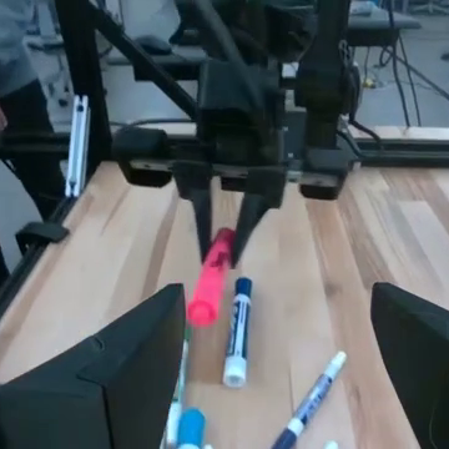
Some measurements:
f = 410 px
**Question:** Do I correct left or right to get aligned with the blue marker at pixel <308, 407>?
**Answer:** right

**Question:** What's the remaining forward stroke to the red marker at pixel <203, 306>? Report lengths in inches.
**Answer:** 4.3

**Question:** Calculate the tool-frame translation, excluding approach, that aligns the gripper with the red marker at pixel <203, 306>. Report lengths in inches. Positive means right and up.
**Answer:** (-1.2, -2.8)

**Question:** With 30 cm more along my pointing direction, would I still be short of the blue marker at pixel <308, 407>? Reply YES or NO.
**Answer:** NO

